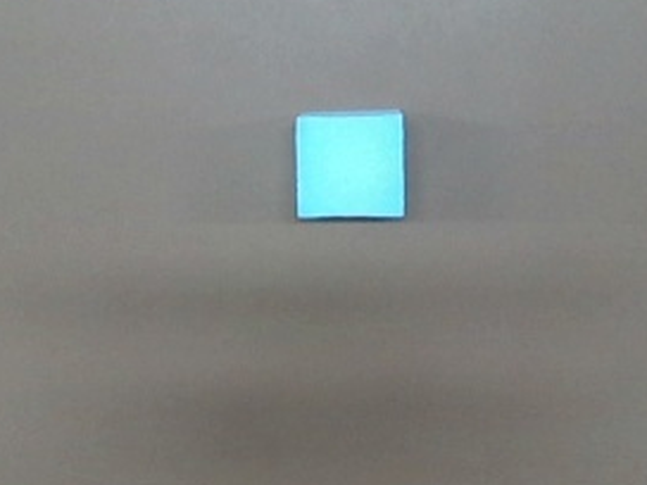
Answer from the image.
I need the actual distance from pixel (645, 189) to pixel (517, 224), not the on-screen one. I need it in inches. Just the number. 3.3
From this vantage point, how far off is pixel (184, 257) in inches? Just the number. 23.7
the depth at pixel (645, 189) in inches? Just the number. 23.0
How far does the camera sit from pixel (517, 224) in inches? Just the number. 23.3
